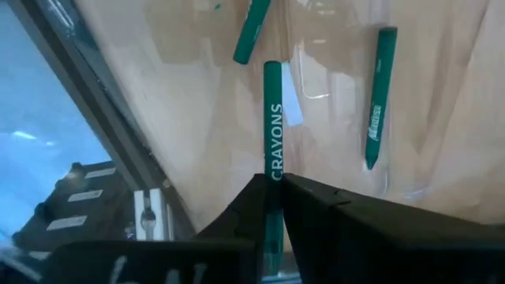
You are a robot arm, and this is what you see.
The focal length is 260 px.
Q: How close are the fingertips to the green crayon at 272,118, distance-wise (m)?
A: 0.029 meters
